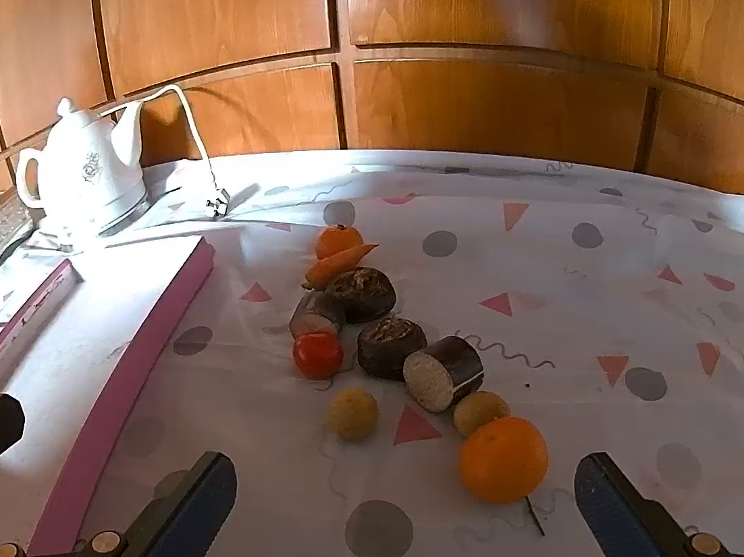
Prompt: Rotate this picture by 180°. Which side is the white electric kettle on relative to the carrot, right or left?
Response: right

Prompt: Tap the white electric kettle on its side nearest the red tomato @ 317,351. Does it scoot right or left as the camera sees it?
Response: left

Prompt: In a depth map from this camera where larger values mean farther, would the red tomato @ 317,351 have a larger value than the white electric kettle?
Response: no

